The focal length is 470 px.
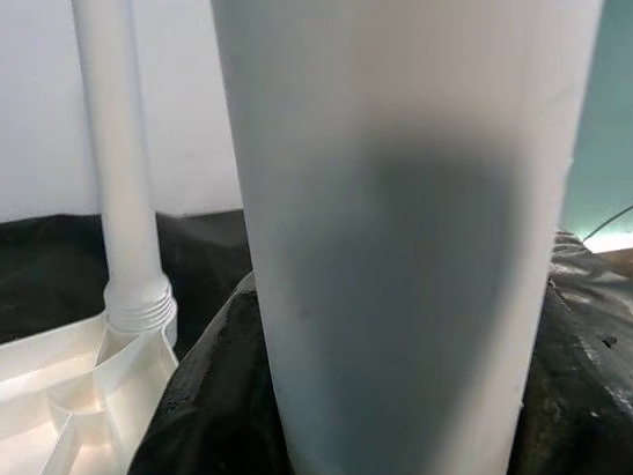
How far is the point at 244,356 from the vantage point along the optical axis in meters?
0.065

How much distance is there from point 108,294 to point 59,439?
0.365ft

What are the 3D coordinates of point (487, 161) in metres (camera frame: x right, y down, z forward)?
(0.018, -0.008, 0.048)

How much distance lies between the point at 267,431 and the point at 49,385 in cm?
35.1

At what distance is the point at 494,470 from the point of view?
6.2 centimetres

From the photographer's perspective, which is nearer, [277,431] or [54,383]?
[277,431]

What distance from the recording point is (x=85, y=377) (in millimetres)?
353

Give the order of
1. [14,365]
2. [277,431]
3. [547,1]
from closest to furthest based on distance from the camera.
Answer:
[547,1], [277,431], [14,365]

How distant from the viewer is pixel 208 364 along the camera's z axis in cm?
6.5

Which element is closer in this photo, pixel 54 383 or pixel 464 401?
pixel 464 401

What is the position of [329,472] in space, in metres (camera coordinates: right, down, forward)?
(0.002, 0.031, 0.063)

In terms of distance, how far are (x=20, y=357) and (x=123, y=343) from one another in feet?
0.226

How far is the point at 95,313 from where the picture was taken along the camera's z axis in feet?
1.335

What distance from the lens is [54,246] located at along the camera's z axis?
0.466m

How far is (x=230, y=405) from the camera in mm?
60

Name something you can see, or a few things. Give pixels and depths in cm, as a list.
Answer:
- leg [406,212]: 5.1 cm

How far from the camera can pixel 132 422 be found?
1.104 ft
